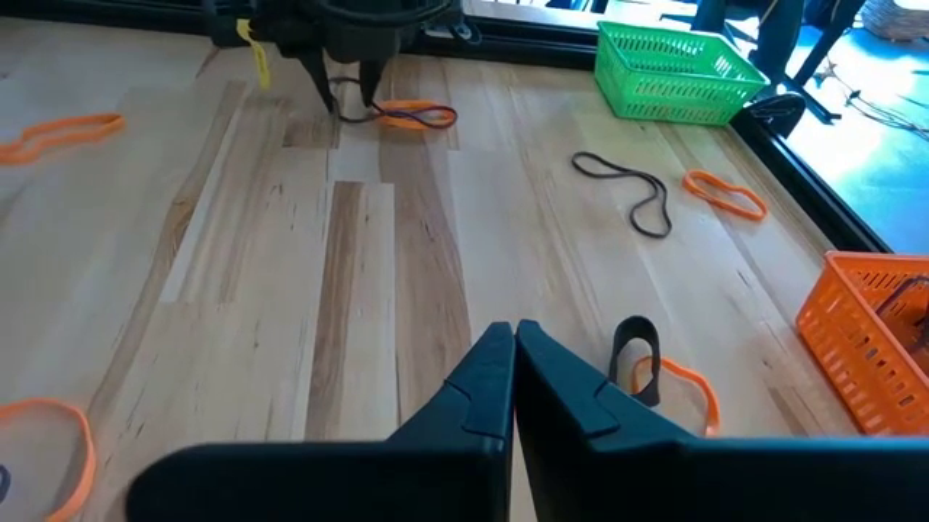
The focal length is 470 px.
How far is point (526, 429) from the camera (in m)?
0.086
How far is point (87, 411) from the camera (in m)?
0.216
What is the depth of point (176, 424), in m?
0.218
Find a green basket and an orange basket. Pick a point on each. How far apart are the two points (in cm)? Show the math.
Green basket: pixel (675, 77), depth ≈ 44.1 cm
Orange basket: pixel (876, 374), depth ≈ 25.9 cm
Gap in the image plane ≈ 23.8 cm
Depth gap = 44.1 − 25.9 = 18.2 cm
Total distance = √(gap in the image plane² + depth gap²) = √(23.8² + 18.2²) = 30.0 cm
